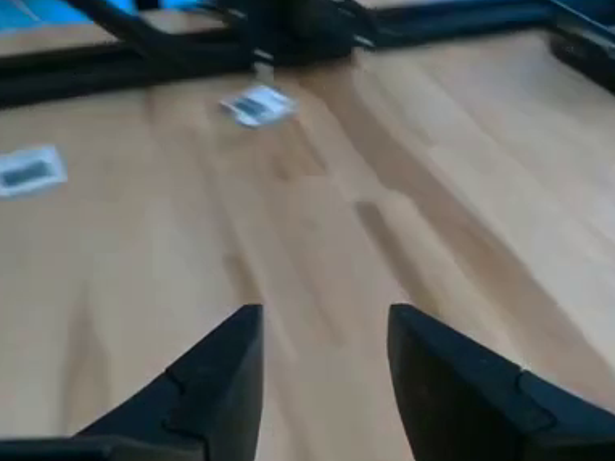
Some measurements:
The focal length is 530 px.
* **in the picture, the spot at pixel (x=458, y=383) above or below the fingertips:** below
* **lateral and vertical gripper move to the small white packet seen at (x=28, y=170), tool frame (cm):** left by 21.3, then down by 4.1
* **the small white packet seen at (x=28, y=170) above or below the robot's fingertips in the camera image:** above
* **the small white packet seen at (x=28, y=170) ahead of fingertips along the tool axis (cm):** 30.9
